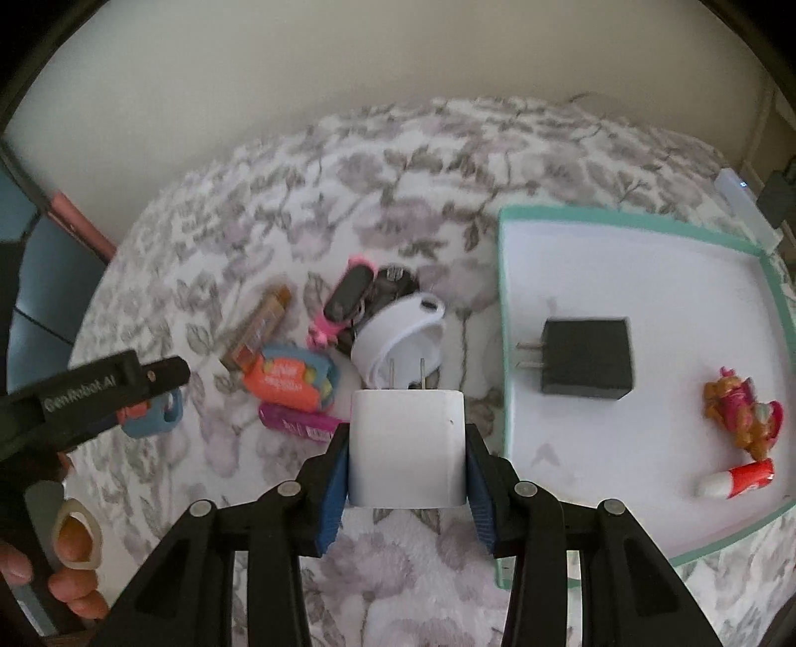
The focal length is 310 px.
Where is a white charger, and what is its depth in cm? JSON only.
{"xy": [407, 434], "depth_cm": 9.7}
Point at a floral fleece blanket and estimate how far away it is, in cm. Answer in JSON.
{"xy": [413, 187], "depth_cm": 24.4}
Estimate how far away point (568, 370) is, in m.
0.141
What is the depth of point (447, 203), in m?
0.234
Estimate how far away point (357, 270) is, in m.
0.184
